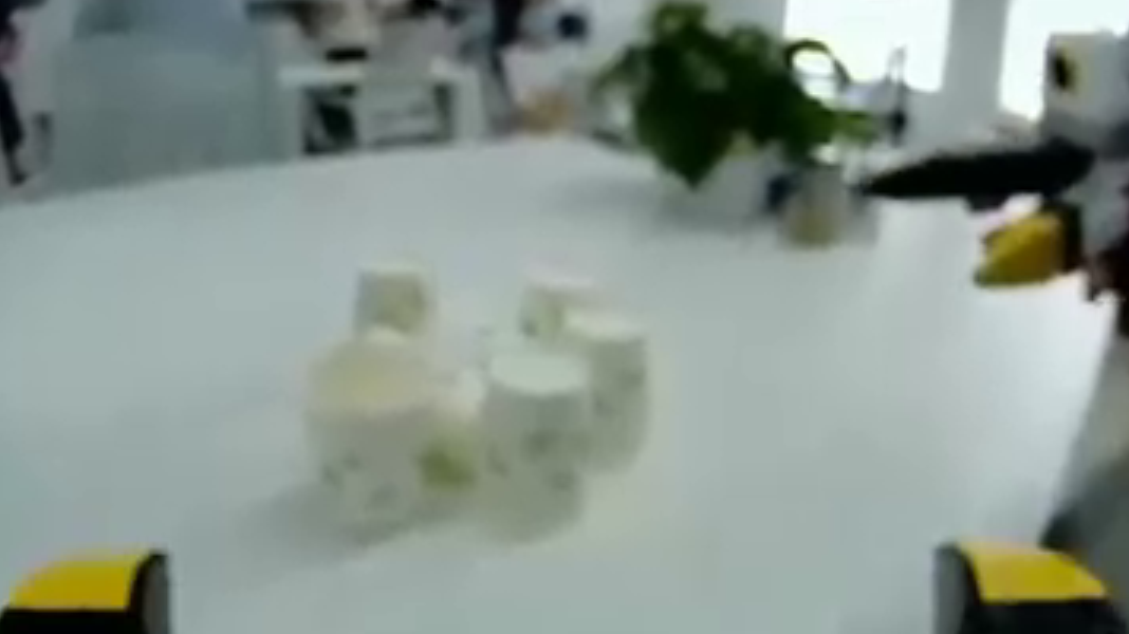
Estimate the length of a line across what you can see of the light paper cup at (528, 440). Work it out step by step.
Real size ≈ 5.2 cm
Opposite edges: (483, 440), (588, 440)
Apparent size = 588 − 483 = 105 px
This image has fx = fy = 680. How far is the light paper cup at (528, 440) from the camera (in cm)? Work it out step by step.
Depth = focal length × real size / apparent size = 680 × 5.2 / 105 = 33.7 cm
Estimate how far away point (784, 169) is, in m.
0.904
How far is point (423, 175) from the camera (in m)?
1.108
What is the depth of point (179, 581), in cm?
27.2
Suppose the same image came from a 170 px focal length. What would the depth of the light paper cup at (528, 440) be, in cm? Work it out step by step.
Depth = focal length × real size / apparent size = 170 × 5.2 / 105 = 8.4 cm
